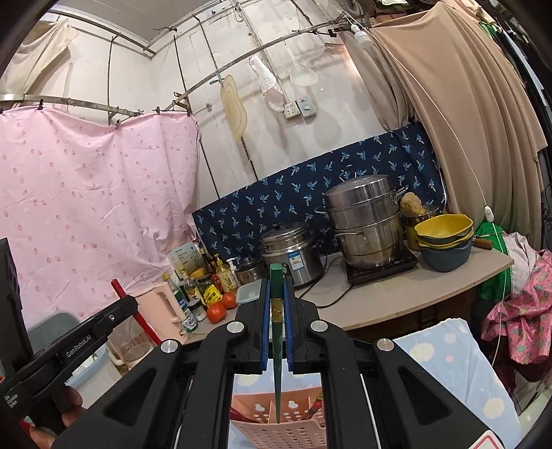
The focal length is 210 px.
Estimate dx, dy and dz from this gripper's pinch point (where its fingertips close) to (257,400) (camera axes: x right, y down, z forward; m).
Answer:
(-0.035, 0.246, 0.147)

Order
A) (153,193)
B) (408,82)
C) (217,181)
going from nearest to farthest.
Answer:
(408,82) < (153,193) < (217,181)

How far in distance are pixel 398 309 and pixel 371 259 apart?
9.55 inches

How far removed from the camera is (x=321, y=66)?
1.00 meters

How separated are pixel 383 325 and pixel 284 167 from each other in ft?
3.16

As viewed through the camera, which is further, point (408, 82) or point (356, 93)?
point (356, 93)

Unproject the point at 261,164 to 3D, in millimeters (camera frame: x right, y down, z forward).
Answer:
(-95, -403, 1234)

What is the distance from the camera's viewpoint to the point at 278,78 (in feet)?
3.52

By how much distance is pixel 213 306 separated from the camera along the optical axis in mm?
861

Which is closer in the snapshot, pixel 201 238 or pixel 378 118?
pixel 378 118

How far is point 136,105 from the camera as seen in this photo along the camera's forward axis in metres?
1.06

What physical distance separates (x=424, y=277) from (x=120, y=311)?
804 mm

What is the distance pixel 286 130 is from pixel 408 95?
72.6 cm

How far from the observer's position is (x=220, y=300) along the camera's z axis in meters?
1.00

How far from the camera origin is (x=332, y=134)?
1.10 meters

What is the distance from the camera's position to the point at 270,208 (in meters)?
1.16

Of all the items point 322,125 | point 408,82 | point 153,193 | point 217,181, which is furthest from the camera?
point 217,181

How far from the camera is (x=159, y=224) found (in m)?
1.03

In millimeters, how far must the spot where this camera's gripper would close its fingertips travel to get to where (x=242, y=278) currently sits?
1051

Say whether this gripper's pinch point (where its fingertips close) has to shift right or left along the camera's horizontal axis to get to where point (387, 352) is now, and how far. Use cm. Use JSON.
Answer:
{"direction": "right", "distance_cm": 3.8}

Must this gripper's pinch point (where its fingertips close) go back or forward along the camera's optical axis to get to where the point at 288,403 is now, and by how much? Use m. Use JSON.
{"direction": "forward", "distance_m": 0.144}

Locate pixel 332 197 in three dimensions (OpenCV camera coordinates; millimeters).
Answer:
(201, -127, 765)

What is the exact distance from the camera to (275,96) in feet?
2.89

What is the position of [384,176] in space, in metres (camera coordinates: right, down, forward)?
(0.390, -0.203, 0.690)

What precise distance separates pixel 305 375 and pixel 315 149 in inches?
43.02

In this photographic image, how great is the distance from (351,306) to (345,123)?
97.2 cm

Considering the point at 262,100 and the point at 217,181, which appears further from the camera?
the point at 217,181
